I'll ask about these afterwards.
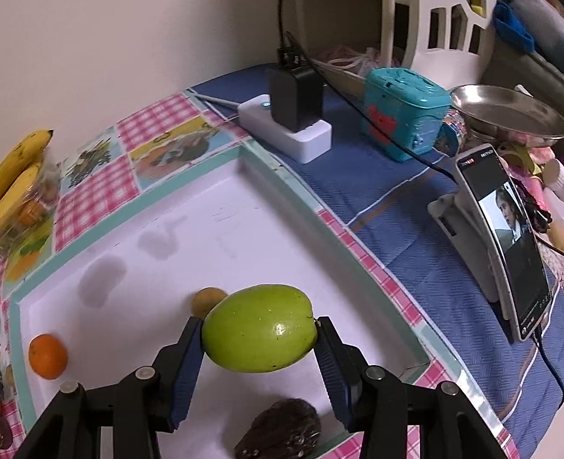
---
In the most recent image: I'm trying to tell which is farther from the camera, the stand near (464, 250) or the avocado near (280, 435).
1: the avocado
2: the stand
2: the stand
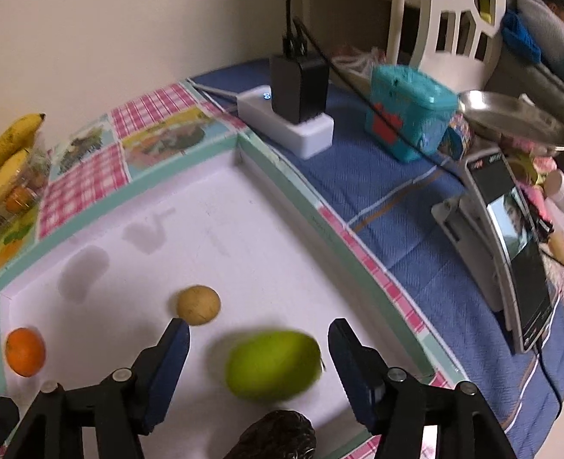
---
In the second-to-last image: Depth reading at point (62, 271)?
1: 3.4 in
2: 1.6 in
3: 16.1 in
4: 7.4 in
4: 7.4 in
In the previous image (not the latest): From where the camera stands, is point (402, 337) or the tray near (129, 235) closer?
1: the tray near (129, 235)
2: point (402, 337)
2: point (402, 337)
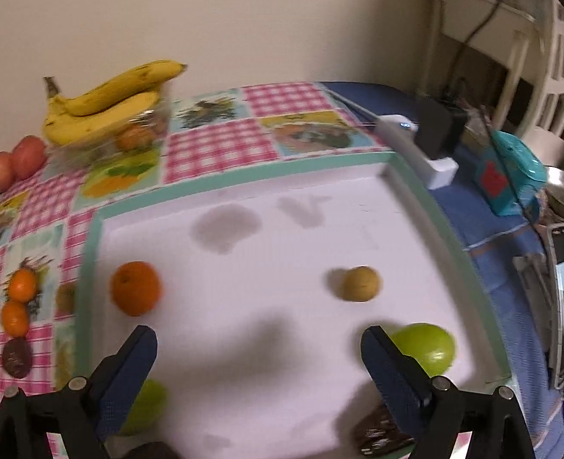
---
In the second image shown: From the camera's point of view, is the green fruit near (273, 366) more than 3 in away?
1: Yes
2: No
1: Yes
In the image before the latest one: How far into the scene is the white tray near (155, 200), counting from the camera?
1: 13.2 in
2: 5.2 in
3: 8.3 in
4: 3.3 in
3: 8.3 in
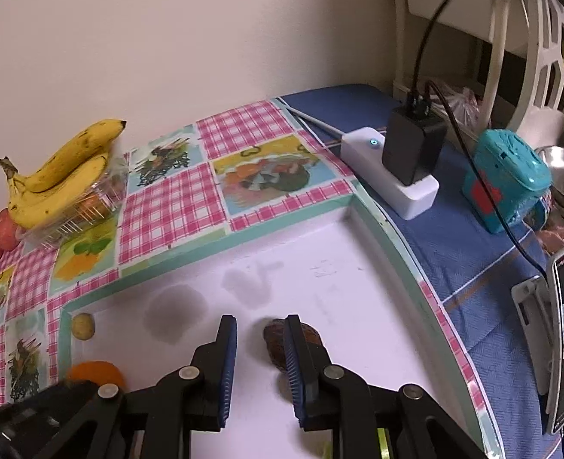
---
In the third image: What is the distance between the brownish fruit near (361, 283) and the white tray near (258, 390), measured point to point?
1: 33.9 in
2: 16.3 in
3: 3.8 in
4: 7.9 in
3: 3.8 in
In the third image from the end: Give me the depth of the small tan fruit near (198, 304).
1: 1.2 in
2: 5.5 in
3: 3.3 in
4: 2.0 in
2: 5.5 in
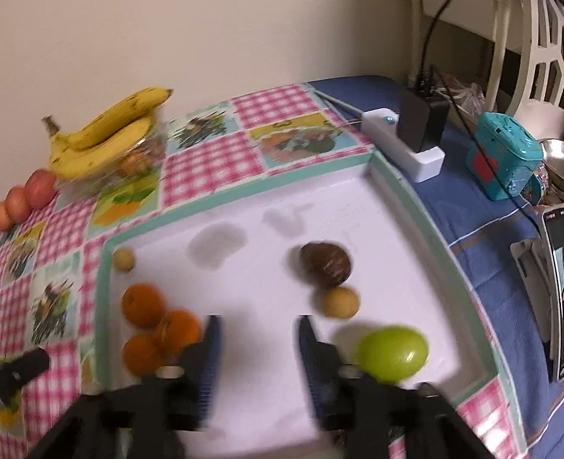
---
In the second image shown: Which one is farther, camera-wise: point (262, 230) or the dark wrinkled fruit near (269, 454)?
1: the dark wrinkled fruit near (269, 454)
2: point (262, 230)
2: point (262, 230)
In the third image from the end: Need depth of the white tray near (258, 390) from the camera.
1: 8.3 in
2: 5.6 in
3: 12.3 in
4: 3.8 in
2: 5.6 in
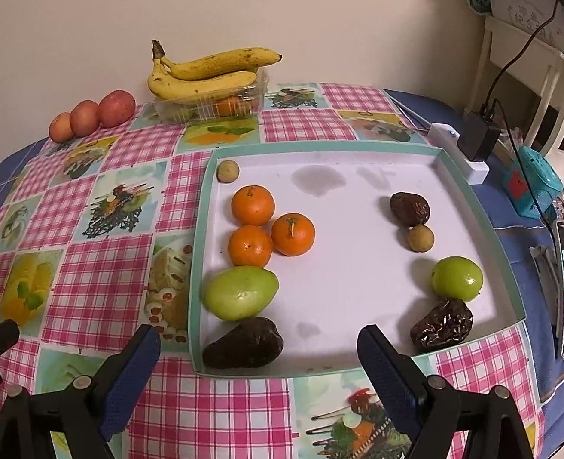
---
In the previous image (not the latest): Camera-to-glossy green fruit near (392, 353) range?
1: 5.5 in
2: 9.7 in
1: 5.5 in
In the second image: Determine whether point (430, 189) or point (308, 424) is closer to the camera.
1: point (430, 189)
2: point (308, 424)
2: point (308, 424)
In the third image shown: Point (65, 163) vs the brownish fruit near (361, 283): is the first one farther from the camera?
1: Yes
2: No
1: Yes
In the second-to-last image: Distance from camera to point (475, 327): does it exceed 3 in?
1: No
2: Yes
2: Yes
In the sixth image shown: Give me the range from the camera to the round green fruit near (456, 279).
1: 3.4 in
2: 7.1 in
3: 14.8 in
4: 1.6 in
2: 7.1 in
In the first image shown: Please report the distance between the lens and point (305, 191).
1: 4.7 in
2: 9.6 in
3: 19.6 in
2: 9.6 in
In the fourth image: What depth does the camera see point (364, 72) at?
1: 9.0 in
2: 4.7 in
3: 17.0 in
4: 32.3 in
3: 17.0 in
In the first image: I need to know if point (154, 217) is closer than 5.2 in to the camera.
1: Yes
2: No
2: No
